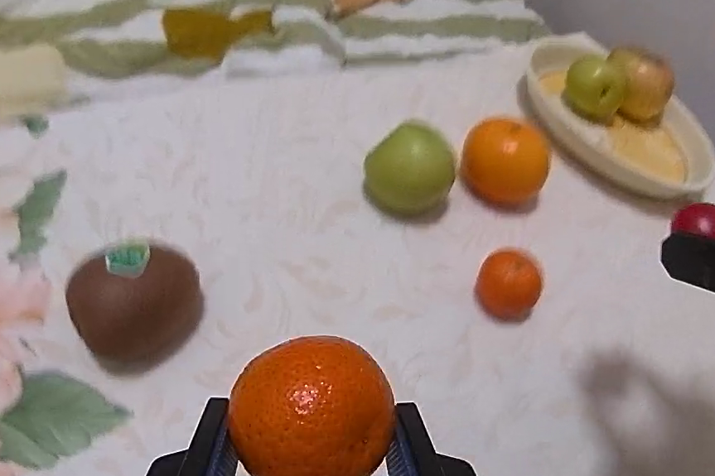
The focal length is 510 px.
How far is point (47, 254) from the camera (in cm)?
25.8
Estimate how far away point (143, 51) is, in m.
0.656
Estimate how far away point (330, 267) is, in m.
0.273
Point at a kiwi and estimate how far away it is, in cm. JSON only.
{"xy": [135, 299], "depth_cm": 20.8}
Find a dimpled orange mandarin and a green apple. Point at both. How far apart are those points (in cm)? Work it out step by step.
Dimpled orange mandarin: at (310, 404), depth ≈ 9.7 cm
Green apple: at (411, 168), depth ≈ 27.0 cm
Difference across the image ≈ 10.2 cm
Depth difference = 27.0 - 9.7 = 17.3 cm
Total distance = √(difference across the image² + depth difference²) = √(10.2² + 17.3²) = 20.1 cm
